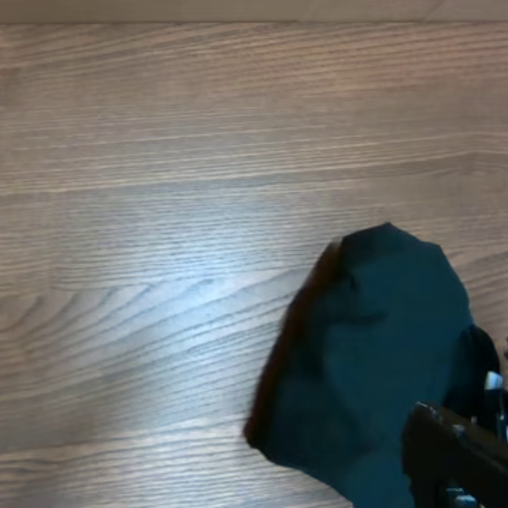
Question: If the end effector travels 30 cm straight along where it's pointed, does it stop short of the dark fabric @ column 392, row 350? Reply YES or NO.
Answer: NO.

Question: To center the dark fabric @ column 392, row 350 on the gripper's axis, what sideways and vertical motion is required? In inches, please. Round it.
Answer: You'd move 7 in to the right and 7 in down.

